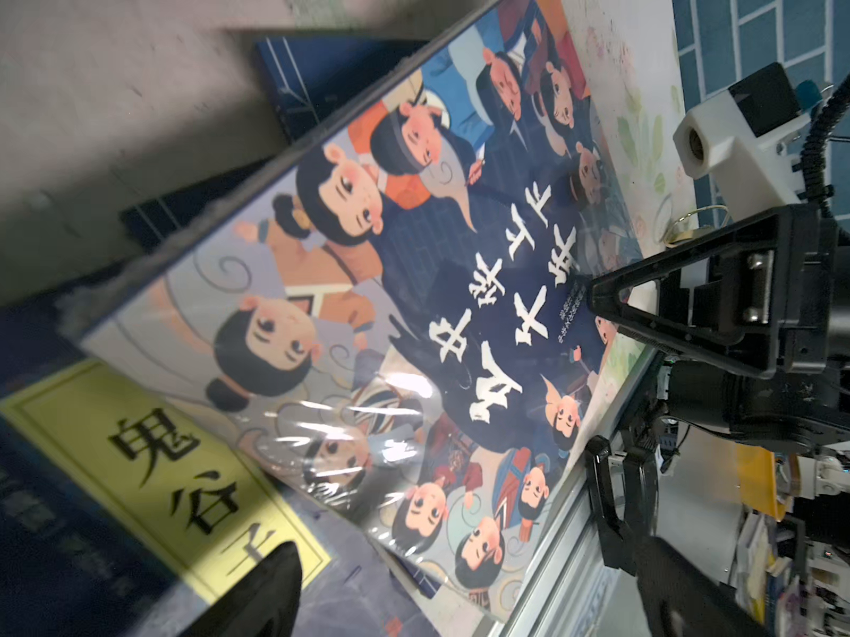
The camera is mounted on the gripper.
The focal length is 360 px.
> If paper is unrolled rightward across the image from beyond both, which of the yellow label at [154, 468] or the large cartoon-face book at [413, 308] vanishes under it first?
The yellow label.
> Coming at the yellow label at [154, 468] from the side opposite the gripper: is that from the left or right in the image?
Left.
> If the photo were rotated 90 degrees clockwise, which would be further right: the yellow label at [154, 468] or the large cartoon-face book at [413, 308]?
The large cartoon-face book.
